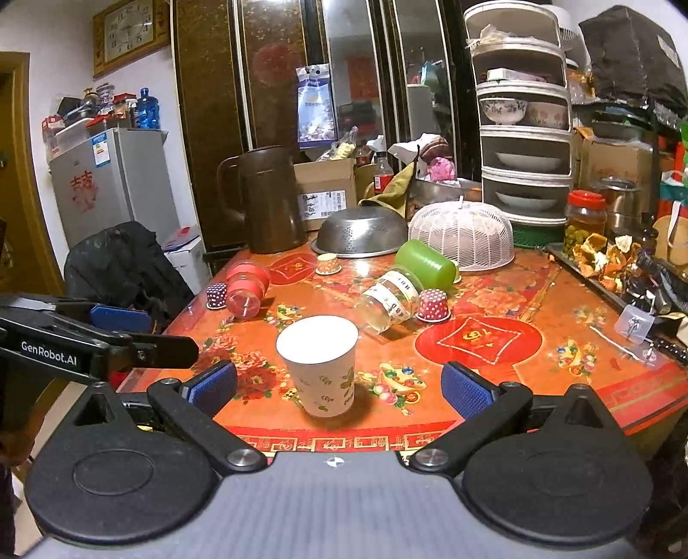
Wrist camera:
**Distance of pixel (321,175) from the lens? [m]**
0.847 m

**Find the distance between pixel (191,106) and pixel (278,157). [m]**
0.837 m

**Farther one, pixel (86,186) or pixel (278,157)?**
pixel (86,186)

